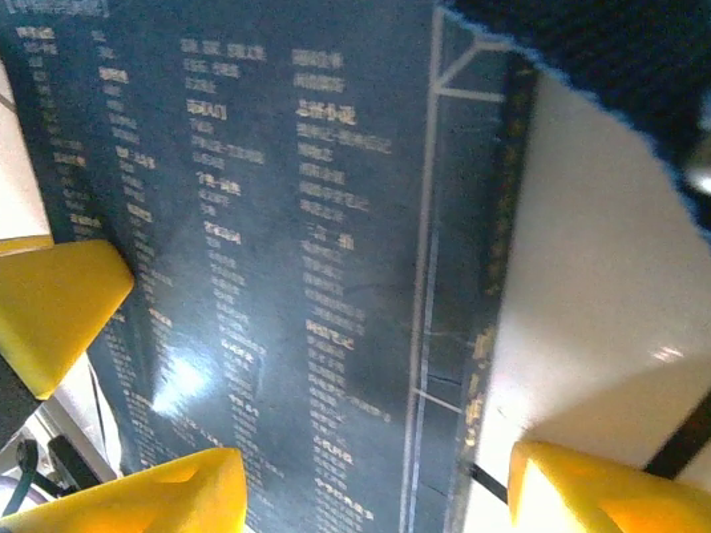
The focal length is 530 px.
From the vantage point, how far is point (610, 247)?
0.068 meters

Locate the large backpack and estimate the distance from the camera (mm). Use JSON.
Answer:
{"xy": [576, 47], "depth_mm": 56}

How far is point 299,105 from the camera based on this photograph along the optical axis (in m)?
0.082

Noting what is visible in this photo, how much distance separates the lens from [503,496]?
0.320 ft

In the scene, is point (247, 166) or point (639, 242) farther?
point (247, 166)

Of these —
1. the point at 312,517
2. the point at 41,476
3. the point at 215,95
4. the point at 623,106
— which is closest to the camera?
the point at 623,106

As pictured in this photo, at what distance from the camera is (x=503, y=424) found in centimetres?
9.1

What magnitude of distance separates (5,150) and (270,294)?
0.590ft

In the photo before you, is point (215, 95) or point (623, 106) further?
point (215, 95)

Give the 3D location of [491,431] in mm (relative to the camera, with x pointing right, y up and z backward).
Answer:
(24, -30, -94)

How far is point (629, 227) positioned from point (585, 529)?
37 millimetres

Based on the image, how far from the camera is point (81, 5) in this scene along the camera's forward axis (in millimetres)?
108

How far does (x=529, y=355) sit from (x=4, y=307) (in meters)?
0.107

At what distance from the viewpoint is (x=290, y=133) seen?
86mm

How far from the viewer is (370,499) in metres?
0.111

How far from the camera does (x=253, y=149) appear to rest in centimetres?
9.3

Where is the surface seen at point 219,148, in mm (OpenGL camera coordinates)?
(-25, 22, -98)

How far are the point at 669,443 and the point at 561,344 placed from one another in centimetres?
2.0
